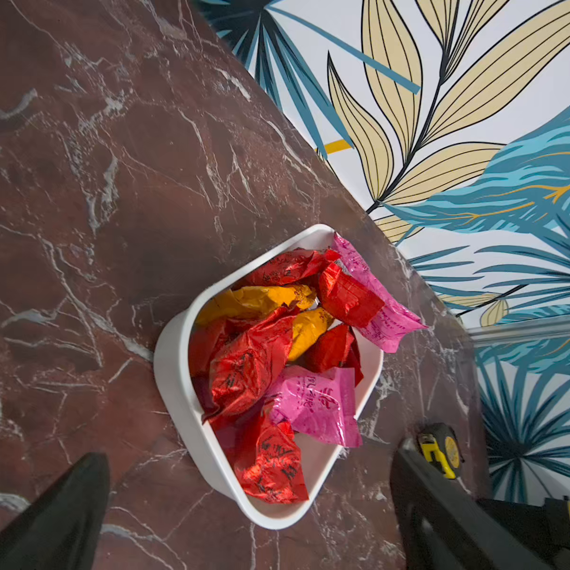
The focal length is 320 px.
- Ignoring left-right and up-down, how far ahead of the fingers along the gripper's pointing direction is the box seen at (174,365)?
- 9.0 cm
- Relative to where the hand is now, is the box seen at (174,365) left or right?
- Left
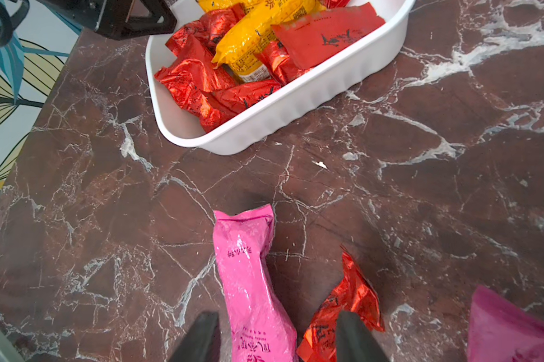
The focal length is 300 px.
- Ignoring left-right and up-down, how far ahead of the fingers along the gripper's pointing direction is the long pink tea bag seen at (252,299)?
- 9.8 cm
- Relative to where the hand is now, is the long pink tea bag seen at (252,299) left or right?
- Left
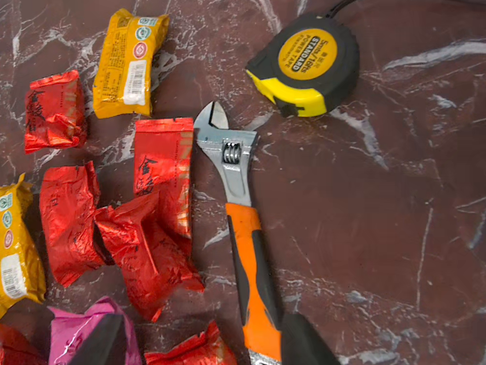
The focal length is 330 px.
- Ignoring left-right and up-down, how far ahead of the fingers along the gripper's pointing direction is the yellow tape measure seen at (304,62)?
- 17.6 cm
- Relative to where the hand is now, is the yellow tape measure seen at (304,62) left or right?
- Right
